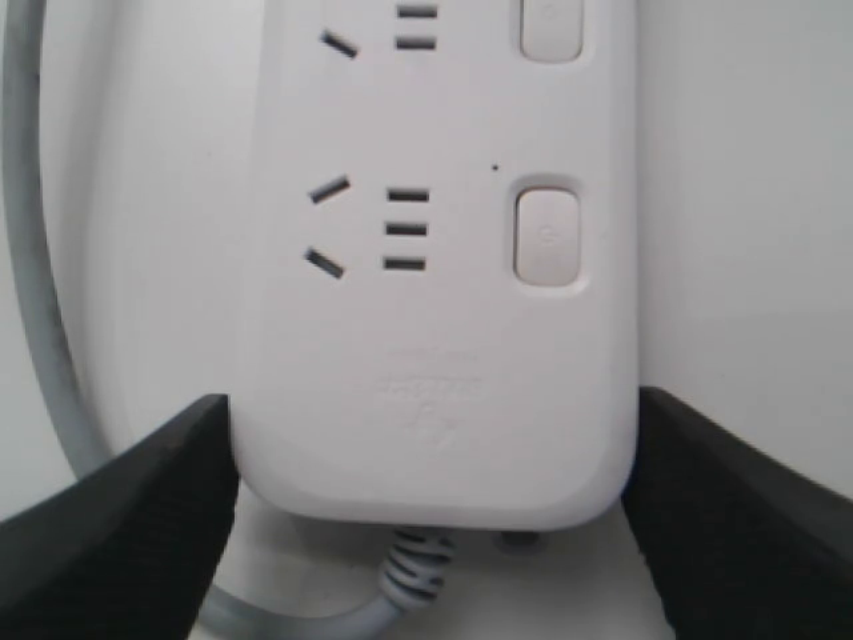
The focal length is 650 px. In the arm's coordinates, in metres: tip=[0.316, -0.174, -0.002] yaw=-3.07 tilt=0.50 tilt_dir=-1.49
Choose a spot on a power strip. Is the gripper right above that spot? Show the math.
Power strip: pixel (436, 372)
Going straight down, the gripper lands at: (433, 465)
Offset right in the image ≈ 0.001 m
Offset up in the image ≈ 0.017 m
Image right, in the arm's axes = (cos(yaw), sin(yaw)) = (cos(-3.07), sin(-3.07)) = (-0.997, -0.072)
Image up, in the arm's axes = (-sin(yaw), cos(yaw)) = (0.072, -0.997)
Move = offset right × image right + offset up × image up = 0.001 × (-0.997, -0.072) + 0.017 × (0.072, -0.997) = (0.000, -0.017) m
Target = tip + move = (0.316, -0.174) + (0.000, -0.017) = (0.316, -0.191) m
Length of the move = √(0.000² + (-0.017)²) = 0.017 m
Lined up (within 0.02 m)? 0.017 < 0.02, so yes
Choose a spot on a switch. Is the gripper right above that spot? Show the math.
Switch: pixel (549, 212)
Going straight down, the gripper lands at: (433, 465)
Offset right in the image ≈ 0.020 m
Offset up in the image ≈ 0.045 m
Image right, in the arm's axes = (cos(yaw), sin(yaw)) = (cos(-3.07), sin(-3.07)) = (-0.997, -0.072)
Image up, in the arm's axes = (-sin(yaw), cos(yaw)) = (0.072, -0.997)
Move = offset right × image right + offset up × image up = 0.020 × (-0.997, -0.072) + 0.045 × (0.072, -0.997) = (-0.017, -0.046) m
Target = tip + move = (0.316, -0.174) + (-0.017, -0.046) = (0.299, -0.220) m
Length of the move = √((-0.017)² + (-0.046)²) = 0.049 m
Lined up (within 0.02 m)? 0.049 ≥ 0.02, so no
